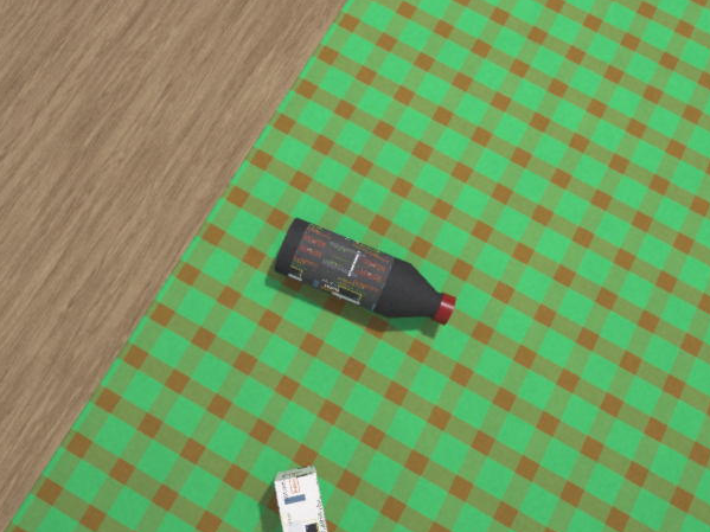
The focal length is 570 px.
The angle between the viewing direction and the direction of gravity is 14 degrees.
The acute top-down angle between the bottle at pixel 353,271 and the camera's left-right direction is 22 degrees.
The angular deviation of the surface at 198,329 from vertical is 90 degrees.
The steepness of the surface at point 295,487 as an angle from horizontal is 0 degrees.
